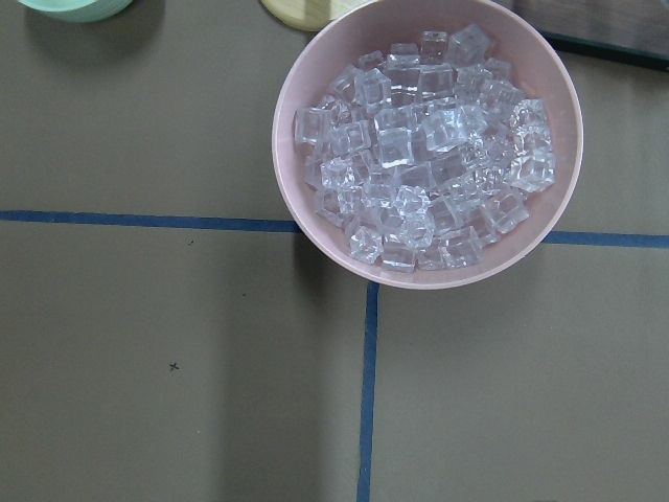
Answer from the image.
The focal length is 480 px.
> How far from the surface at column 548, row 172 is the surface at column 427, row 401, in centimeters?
From the surface at column 427, row 401 to the surface at column 548, row 172 it is 20.2 centimetres.
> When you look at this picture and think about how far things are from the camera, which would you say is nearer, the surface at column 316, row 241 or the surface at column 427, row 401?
Measured from the camera, the closer of the surface at column 316, row 241 and the surface at column 427, row 401 is the surface at column 316, row 241.
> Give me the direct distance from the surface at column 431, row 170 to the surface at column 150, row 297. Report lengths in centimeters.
The real-world distance between the surface at column 431, row 170 and the surface at column 150, row 297 is approximately 26.1 centimetres.
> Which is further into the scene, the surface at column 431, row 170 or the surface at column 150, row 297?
Depth comparison of the surface at column 431, row 170 and the surface at column 150, row 297: the farther is the surface at column 150, row 297.
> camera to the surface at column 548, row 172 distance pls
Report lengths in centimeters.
Looking through the camera, the surface at column 548, row 172 is about 33.5 centimetres away.
